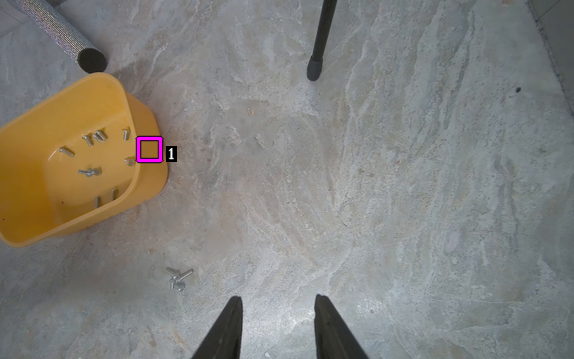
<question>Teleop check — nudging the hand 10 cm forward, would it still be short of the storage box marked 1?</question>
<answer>yes</answer>
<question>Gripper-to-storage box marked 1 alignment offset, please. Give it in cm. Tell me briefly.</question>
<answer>Adjust 17.1 cm to the left and 1.5 cm up.</answer>
